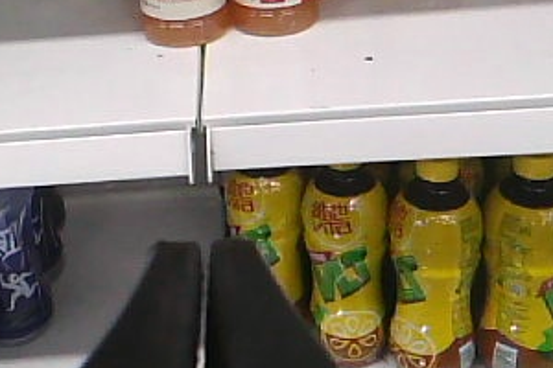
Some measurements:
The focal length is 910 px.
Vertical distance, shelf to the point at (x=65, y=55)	0 millimetres
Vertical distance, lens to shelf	290 millimetres
